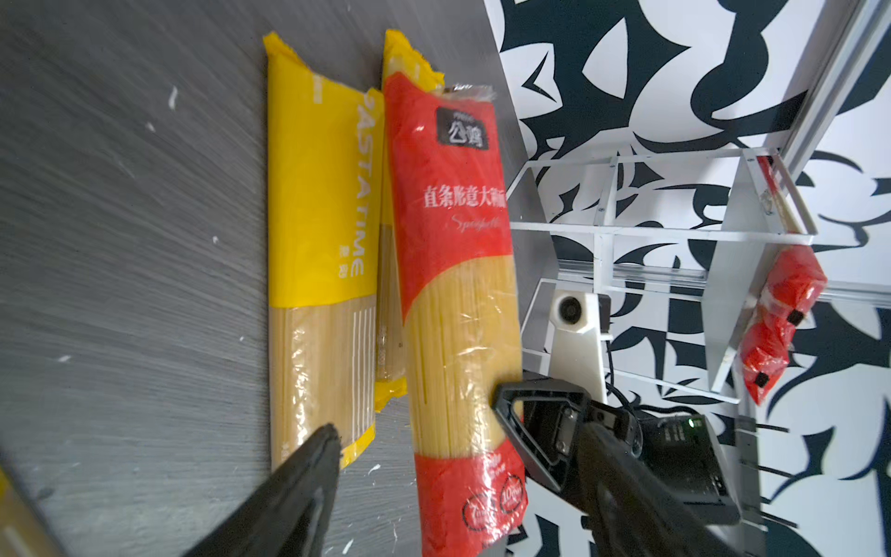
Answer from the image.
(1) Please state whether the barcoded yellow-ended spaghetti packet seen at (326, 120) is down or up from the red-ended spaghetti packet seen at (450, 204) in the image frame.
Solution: up
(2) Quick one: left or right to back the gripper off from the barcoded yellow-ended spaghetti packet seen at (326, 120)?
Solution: right
